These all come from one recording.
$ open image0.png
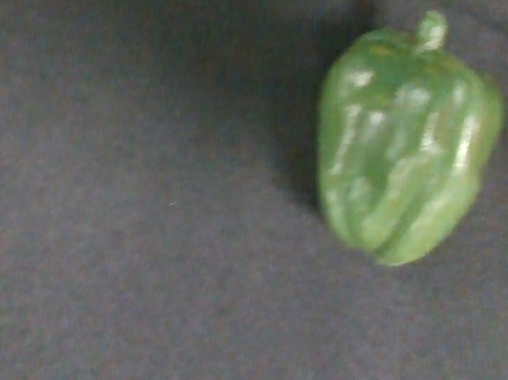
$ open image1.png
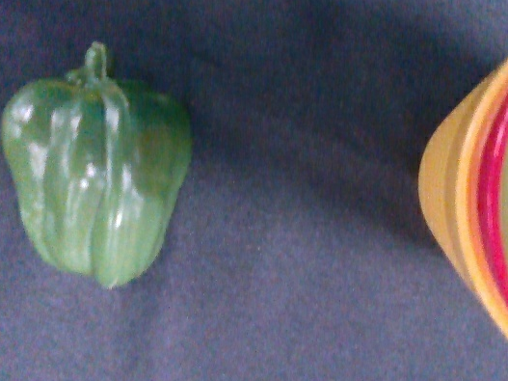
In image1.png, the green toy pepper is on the left.
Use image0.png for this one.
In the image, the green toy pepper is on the right.
